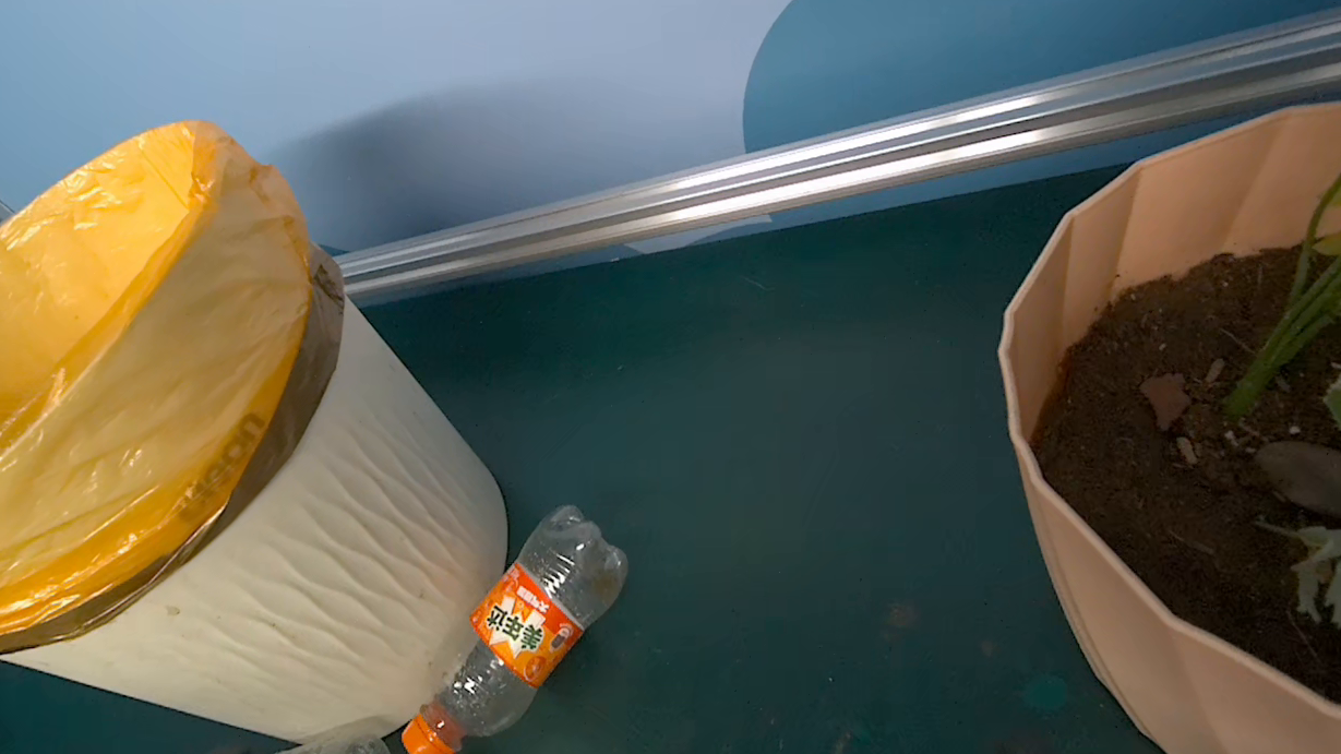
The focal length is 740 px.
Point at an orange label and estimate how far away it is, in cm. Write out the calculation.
Pixel: (522, 622)
Endpoints: (491, 593), (558, 661)
Span in the image = sqrt((558 - 491)^2 + (661 - 593)^2) = 95 px
Actual span ≈ 5.3 cm
Distance from the camera = focal length * actual span / span in the image = 740 * 5.3 / 95 = 41.3 cm
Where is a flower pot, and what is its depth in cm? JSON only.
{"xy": [1228, 194], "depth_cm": 27.6}
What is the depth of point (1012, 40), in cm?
45.2
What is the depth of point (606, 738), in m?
0.41
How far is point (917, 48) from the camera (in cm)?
46.8
